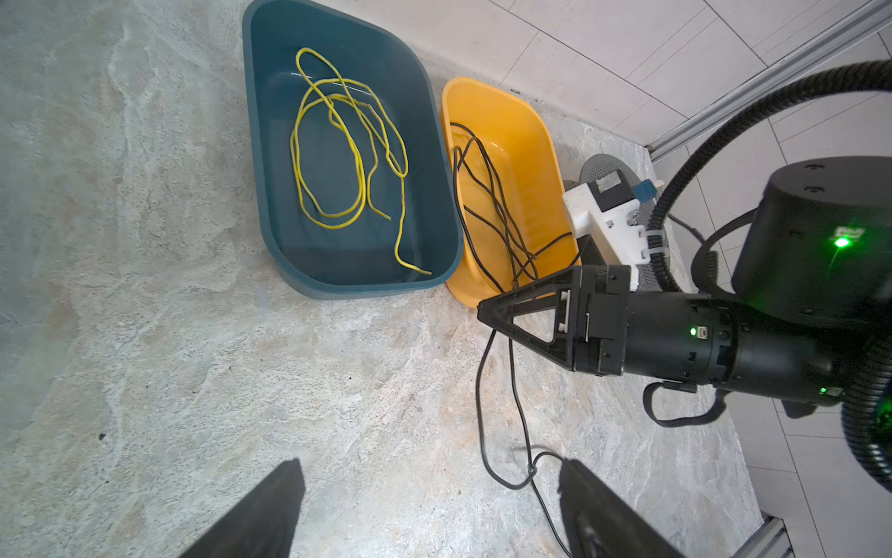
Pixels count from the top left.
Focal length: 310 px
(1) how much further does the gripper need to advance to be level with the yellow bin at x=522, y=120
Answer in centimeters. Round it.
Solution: 40 cm.
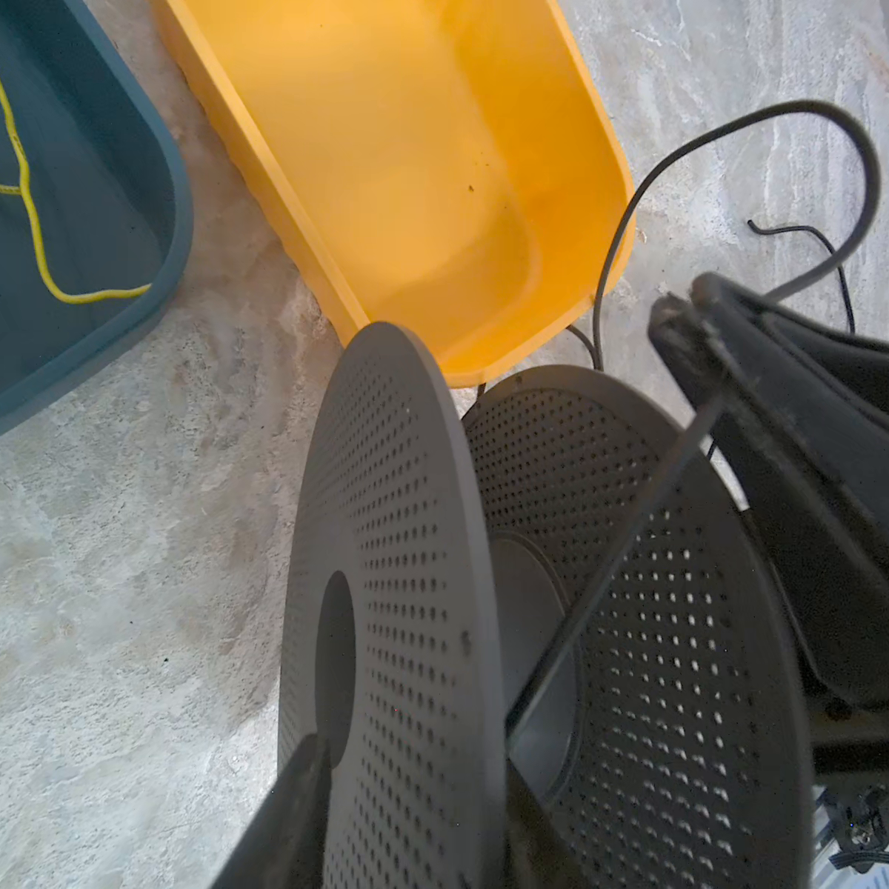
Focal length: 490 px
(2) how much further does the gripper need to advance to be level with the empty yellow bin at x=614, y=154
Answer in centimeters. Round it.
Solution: 22 cm.
